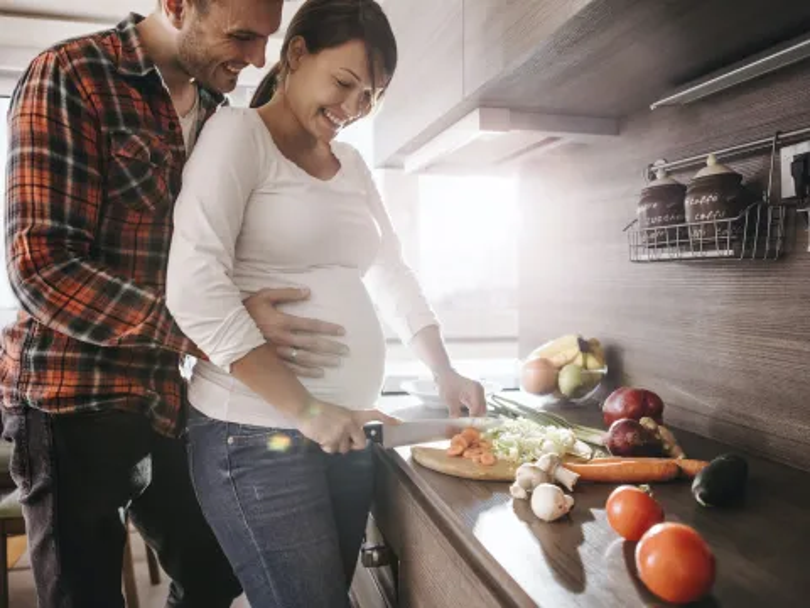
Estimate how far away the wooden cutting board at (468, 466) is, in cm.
94.1
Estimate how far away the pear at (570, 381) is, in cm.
143.8
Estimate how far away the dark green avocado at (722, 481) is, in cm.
81.4
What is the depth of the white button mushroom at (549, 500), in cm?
77.5
